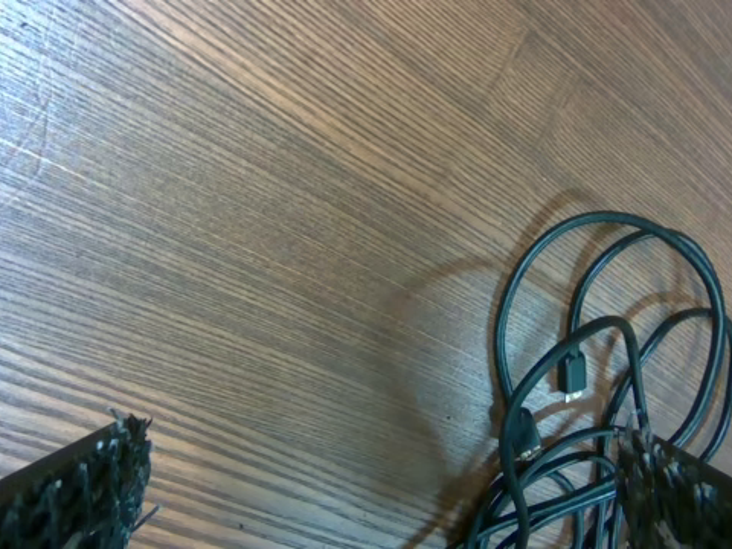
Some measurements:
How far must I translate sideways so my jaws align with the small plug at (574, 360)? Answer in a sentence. Measured sideways from the fingers, the position of the small plug at (574, 360) is 10.2 cm right.
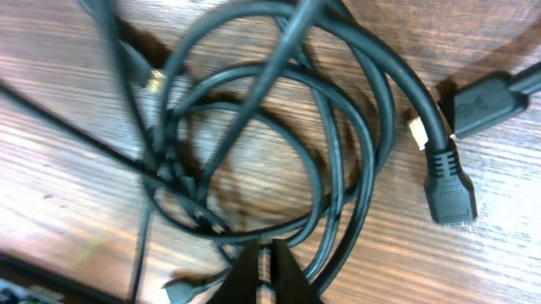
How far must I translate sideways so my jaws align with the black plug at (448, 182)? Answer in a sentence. Measured sideways from the fingers, the position of the black plug at (448, 182) is 6.3 cm right.
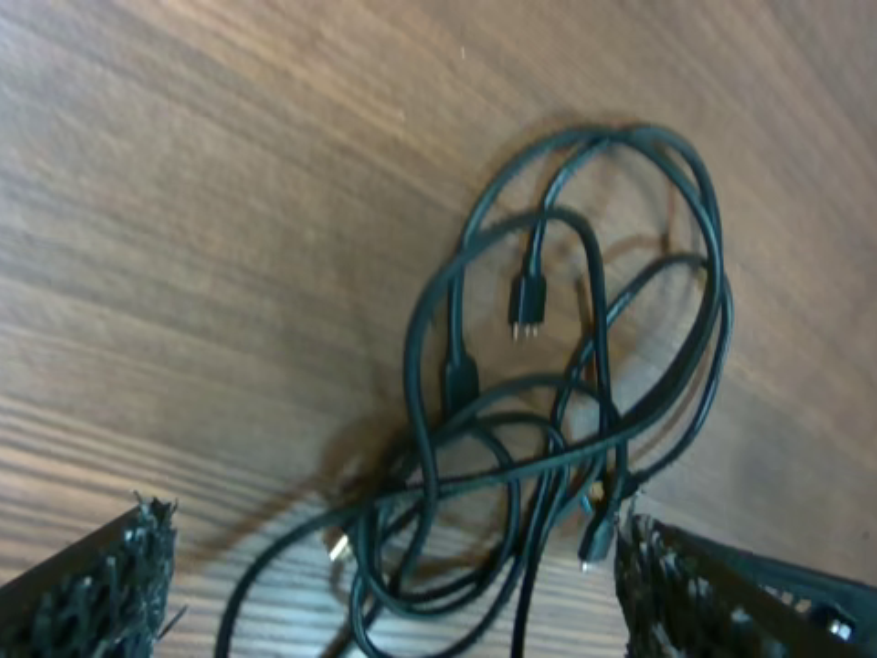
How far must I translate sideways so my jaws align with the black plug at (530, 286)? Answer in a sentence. Measured sideways from the fingers, the position of the black plug at (530, 286) is 5.4 cm right.
